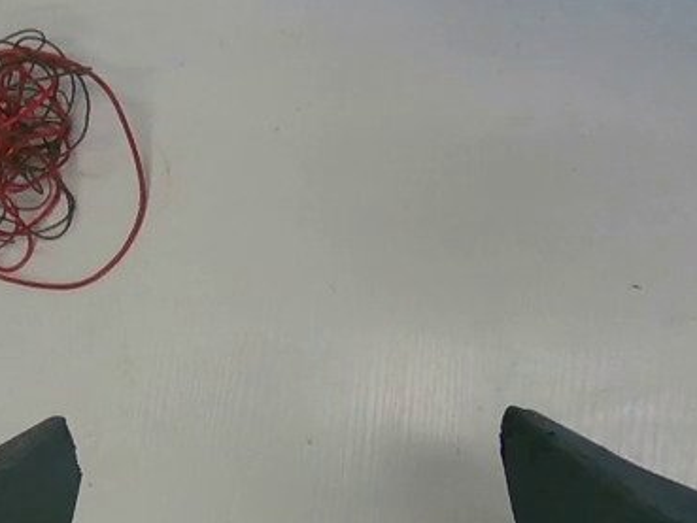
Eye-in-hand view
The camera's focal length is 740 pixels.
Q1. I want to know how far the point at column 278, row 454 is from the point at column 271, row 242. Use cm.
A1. 11.8

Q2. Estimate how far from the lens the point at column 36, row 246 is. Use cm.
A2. 44.7

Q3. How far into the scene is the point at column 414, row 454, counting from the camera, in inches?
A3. 14.9

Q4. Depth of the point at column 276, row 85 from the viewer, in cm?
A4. 43.6

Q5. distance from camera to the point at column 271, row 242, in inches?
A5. 16.5

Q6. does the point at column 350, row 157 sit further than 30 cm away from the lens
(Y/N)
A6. Y

